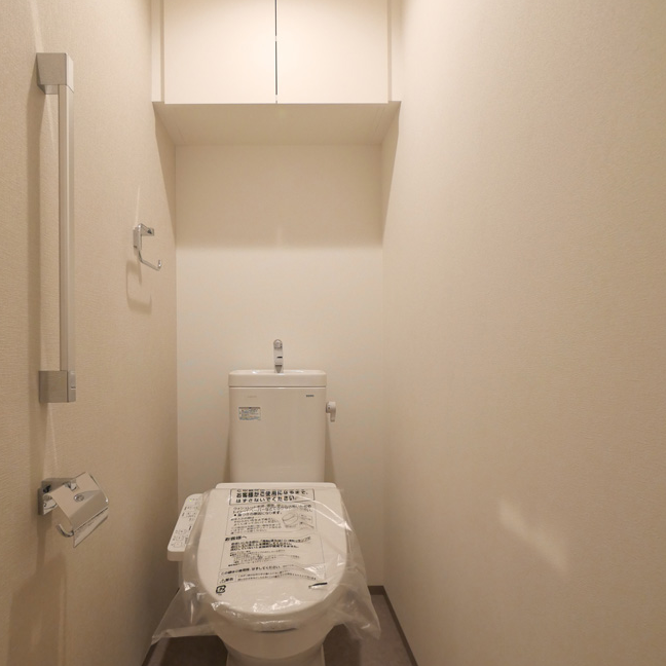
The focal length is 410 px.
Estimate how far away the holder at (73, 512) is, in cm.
74.0
